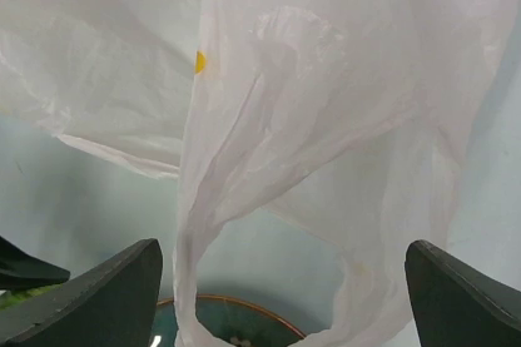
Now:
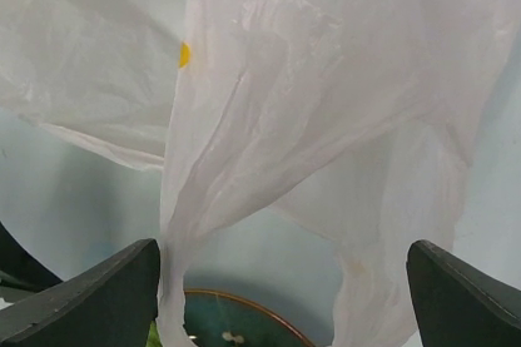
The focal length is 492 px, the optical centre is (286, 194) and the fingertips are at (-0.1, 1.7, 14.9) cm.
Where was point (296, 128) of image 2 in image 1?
[305, 128]
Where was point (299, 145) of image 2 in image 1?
[308, 143]
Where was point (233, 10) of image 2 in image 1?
[248, 22]
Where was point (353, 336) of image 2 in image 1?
[352, 322]
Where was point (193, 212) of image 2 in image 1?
[210, 203]
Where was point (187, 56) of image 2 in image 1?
[202, 64]
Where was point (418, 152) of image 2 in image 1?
[415, 161]
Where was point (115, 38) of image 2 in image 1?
[130, 56]
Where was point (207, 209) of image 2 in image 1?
[222, 201]
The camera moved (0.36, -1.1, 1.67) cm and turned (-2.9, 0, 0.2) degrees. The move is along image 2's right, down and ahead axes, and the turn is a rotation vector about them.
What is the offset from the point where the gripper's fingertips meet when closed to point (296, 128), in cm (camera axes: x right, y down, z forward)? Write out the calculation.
In image 1: (305, 128)
Lens distortion: small
With the camera's turn undone = (305, 128) rotated by (2.9, 0, -0.2) degrees = (305, 102)
Disparity in y = 102 - 128 = -26 px
Pixels from centre = 102 - 194 = -92 px
Depth = (focal length × move down - pixels from centre × move ahead) / disparity = (492 × (-1.1) - (-92) × 1.67) / (-26) = (-541.2 - (-153.64)) / (-26) = -387.56 / (-26) = 14.9 cm
Right of the camera = (x - centre x) × depth / focal length = (296 - 286) × 14.9 / 492 = 0.3 cm
Down from the camera = (y - centre y) × depth / focal length = (128 - 194) × 14.9 / 492 = -2.0 cm
From the fingertips = (right, down, depth) - fingertips = (0.3, -2.0, 14.9) - (-0.1, 1.7, 14.9) = (0.4, -3.7, 0.0) cm
Is that point where the fingertips would close? no
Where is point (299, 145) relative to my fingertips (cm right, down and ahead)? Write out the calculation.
In image 1: (308, 143)
Lens distortion: small
With the camera's turn undone = (308, 143) rotated by (2.9, 0, -0.2) degrees = (308, 118)
Disparity in y = 118 - 145 = -27 px
Pixels from centre = 118 - 194 = -76 px
Depth = (focal length × move down - pixels from centre × move ahead) / disparity = (492 × (-1.1) - (-76) × 1.67) / (-27) = (-541.2 - (-126.92)) / (-27) = -414.28 / (-27) = 15.3 cm
Right of the camera = (x - centre x) × depth / focal length = (299 - 286) × 15.3 / 492 = 0.4 cm
Down from the camera = (y - centre y) × depth / focal length = (145 - 194) × 15.3 / 492 = -1.5 cm
From the fingertips = (right, down, depth) - fingertips = (0.4, -1.5, 15.3) - (-0.1, 1.7, 14.9) = (0.5, -3.2, 0.4) cm
Is that point where the fingertips would close? no
